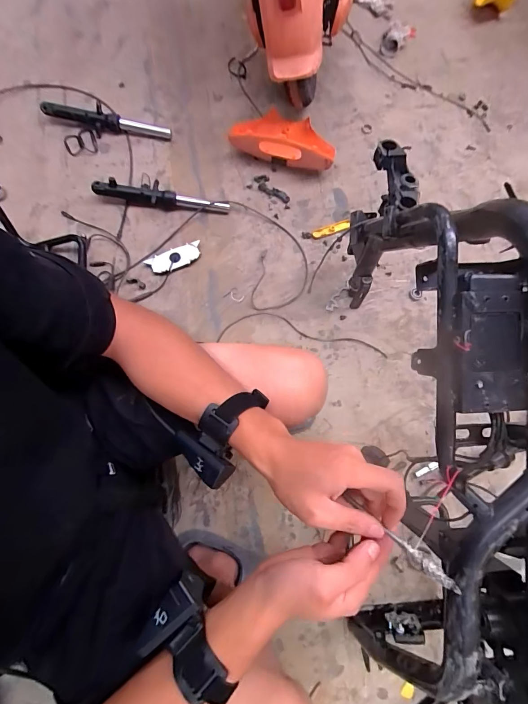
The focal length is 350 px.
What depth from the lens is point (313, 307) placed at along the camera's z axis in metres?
0.903

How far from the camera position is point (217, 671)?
11.33 inches

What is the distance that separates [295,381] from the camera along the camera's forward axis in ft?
1.312

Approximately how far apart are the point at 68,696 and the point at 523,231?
0.655 metres

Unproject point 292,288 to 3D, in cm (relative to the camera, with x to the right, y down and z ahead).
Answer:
(7.5, -16.8, 91.7)

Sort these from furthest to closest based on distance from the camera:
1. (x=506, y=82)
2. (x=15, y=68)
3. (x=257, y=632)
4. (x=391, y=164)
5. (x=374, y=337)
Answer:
(x=506, y=82), (x=15, y=68), (x=374, y=337), (x=391, y=164), (x=257, y=632)

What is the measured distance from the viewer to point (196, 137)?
1.035 metres

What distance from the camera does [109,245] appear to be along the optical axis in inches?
36.00

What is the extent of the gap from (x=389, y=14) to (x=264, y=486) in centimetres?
173.3

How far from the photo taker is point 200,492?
30.94 inches

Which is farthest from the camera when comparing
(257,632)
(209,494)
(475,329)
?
(209,494)

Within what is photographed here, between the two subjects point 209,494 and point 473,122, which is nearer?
point 209,494

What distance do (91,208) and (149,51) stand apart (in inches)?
21.38

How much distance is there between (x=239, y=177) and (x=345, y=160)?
358 mm

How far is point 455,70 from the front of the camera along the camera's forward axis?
1.195 m

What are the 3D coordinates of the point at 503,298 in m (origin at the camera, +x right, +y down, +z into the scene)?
(0.236, -0.053, 0.344)

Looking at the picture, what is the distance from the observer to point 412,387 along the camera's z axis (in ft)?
2.832

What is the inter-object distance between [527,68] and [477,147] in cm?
41.1

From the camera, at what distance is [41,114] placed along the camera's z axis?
3.216 ft

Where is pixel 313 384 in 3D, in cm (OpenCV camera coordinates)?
(5.8, 3.7, 40.6)

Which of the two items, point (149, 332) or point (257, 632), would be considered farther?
point (149, 332)

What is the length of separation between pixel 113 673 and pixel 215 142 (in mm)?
1171

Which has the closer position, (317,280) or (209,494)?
(209,494)
